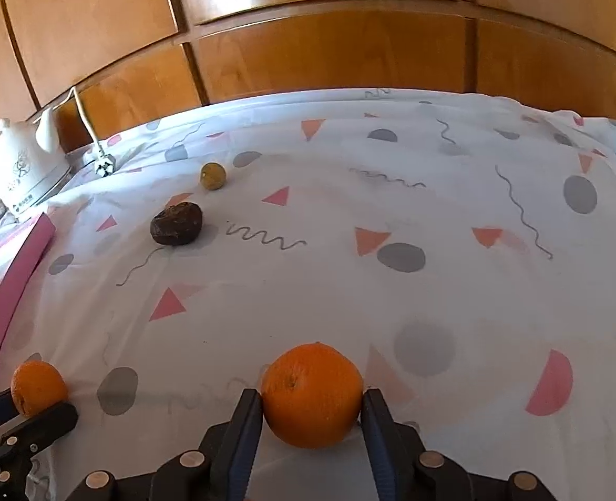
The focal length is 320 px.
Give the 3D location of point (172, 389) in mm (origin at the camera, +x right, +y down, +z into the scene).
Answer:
(-71, 69, 145)

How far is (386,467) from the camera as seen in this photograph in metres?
0.07

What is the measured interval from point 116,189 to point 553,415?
0.45 m

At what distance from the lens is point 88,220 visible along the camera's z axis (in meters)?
0.31

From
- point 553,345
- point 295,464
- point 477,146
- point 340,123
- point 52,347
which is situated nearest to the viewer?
point 295,464

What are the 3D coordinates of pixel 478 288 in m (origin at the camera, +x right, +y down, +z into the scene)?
(0.098, 0.018, 0.167)

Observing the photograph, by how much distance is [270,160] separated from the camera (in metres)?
0.32

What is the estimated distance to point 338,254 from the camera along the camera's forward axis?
0.20 m

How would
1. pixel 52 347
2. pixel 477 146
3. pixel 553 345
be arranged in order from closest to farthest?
pixel 553 345
pixel 52 347
pixel 477 146

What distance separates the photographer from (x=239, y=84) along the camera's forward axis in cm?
43.2

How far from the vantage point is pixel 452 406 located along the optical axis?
0.12 meters

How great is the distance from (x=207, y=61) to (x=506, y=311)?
0.48 m

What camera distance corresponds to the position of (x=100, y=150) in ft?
1.28

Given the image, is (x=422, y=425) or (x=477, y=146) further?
(x=477, y=146)

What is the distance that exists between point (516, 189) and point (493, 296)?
4.26 inches

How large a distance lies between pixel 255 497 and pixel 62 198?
1.532ft

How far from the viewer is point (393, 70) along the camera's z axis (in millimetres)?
387

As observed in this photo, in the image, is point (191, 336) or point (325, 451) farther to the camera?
point (191, 336)

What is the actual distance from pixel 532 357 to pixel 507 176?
0.15m

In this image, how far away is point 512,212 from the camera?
0.692 ft

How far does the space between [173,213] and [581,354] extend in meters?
0.29

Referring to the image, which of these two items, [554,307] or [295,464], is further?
[554,307]

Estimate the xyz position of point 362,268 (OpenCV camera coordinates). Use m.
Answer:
(0.032, 0.011, 0.192)
